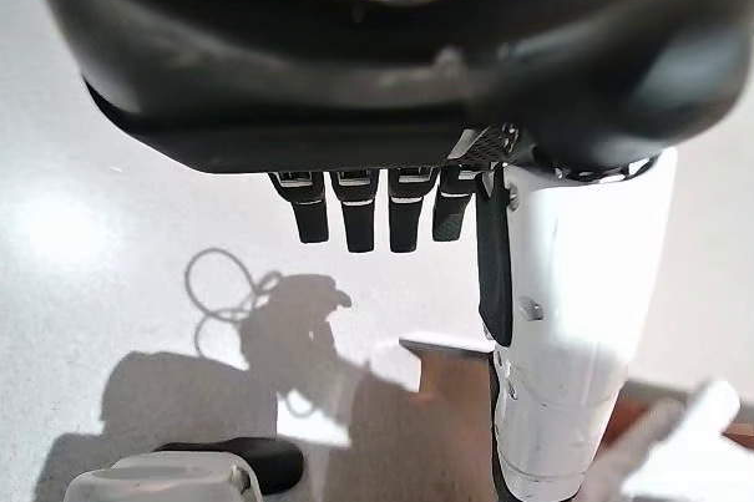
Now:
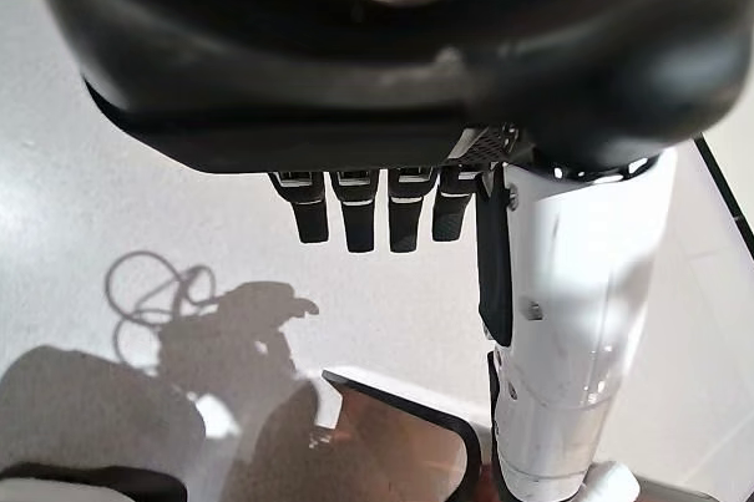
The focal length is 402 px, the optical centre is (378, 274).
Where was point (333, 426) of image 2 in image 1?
[416, 389]
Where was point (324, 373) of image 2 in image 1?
[401, 341]
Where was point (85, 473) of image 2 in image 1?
[216, 447]
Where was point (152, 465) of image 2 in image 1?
[268, 435]
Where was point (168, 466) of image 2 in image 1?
[282, 435]
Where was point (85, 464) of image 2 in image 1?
[214, 439]
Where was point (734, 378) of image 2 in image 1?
out of view
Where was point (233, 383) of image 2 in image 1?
[323, 358]
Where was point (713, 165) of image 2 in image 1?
out of view
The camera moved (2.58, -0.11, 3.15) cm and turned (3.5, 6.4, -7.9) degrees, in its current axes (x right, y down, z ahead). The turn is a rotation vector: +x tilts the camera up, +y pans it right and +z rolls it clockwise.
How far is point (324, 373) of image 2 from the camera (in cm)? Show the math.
Same point in image 1: (401, 341)
Lens distortion: small
With the camera's turn undone = (401, 341) rotated by (-3.5, -6.4, 7.9) degrees = (345, 366)
Shift in x = 345 − 324 = 21 px
Pixels from centre = 345 − 378 = -33 px
Depth = (focal length × move right − pixels from centre × move ahead) / shift = (402 × 2.58 − (-33) × 3.15) / 21 = (1037.16 − (-103.95)) / 21 = 1141.11 / 21 = 54.3 cm
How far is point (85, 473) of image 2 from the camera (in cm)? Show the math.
Same point in image 1: (216, 447)
Lens distortion: small
With the camera's turn undone = (216, 447) rotated by (-3.5, -6.4, 7.9) degrees = (129, 458)
Shift in x = 129 − 85 = 44 px
Pixels from centre = 129 − 378 = -249 px
Depth = (focal length × move right − pixels from centre × move ahead) / shift = (402 × 2.58 − (-249) × 3.15) / 44 = (1037.16 − (-784.35)) / 44 = 1821.51 / 44 = 41.4 cm
